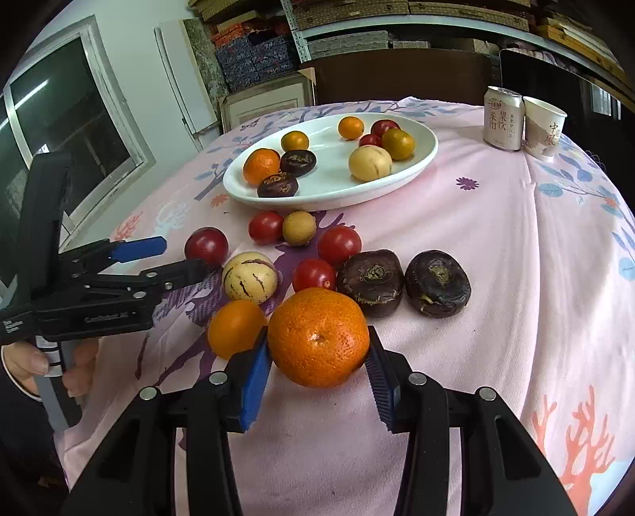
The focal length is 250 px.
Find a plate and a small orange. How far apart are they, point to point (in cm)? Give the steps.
Plate: pixel (336, 194), depth ≈ 17.7 cm
Small orange: pixel (318, 339), depth ≈ 9.8 cm
Difference across the image ≈ 8.6 cm
Depth difference = 17.7 - 9.8 = 7.9 cm
Straight-line distance = √(difference across the image² + depth difference²) = √(8.6² + 7.9²) = 11.7 cm
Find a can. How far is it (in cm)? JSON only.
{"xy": [503, 119], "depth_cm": 21.1}
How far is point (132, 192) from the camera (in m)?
0.960
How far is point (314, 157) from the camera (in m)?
0.263
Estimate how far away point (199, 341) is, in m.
0.165
